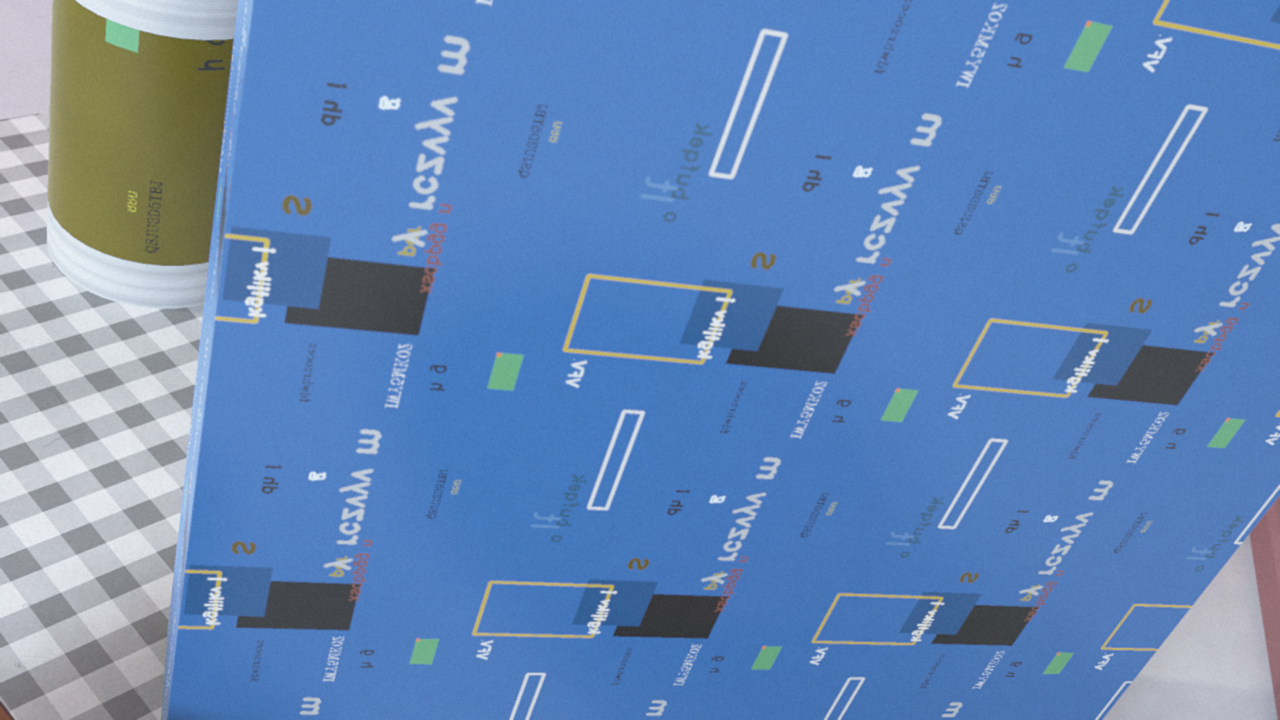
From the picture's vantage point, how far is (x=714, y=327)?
0.21 m

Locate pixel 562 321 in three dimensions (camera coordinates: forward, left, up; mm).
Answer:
(205, 11, 6)

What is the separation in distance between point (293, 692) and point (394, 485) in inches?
2.14

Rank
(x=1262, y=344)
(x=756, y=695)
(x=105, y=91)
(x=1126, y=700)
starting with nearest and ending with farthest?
(x=1262, y=344) < (x=756, y=695) < (x=105, y=91) < (x=1126, y=700)

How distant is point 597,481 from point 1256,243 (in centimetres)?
11.1

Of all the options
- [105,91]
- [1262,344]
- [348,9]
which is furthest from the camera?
[105,91]

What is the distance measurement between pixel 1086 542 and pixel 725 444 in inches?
3.25

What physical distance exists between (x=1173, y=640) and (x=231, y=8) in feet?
1.01

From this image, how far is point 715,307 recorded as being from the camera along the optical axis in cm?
20.8

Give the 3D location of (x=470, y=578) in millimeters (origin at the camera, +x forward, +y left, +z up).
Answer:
(238, 29, -37)

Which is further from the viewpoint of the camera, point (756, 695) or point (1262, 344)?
point (756, 695)

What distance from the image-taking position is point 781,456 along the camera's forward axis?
0.23m

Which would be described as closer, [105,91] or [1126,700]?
[105,91]

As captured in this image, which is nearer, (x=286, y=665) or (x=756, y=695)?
(x=286, y=665)

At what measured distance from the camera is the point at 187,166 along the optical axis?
36.2 cm

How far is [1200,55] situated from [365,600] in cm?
15.5

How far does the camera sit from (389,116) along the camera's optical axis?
6.96 inches

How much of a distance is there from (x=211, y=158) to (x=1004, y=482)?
0.731 ft

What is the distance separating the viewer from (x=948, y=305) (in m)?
0.22

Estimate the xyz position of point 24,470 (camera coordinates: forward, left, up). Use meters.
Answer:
(0.332, 0.146, -0.026)

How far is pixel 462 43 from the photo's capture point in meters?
0.17

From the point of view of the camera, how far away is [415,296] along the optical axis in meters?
0.20

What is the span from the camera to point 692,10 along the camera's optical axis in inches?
6.90
